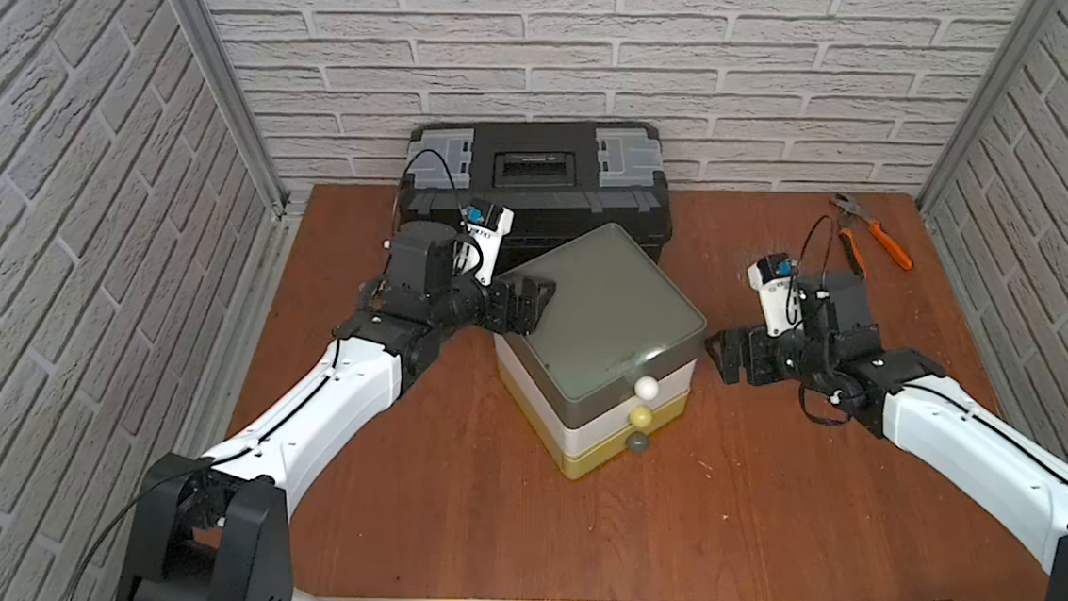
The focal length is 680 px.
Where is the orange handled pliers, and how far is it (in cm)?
(846, 225), 119.7 cm
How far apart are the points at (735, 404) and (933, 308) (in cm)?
38.3
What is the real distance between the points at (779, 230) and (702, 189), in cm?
15.4
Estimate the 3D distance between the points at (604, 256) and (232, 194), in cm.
66.4
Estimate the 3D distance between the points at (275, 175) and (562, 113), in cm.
52.2
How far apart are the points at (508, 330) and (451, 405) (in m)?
0.262
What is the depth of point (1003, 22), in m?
0.996
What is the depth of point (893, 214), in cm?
122.5
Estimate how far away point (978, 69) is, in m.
1.057
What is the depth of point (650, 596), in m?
0.821
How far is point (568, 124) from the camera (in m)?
1.119
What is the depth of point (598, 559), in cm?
84.0
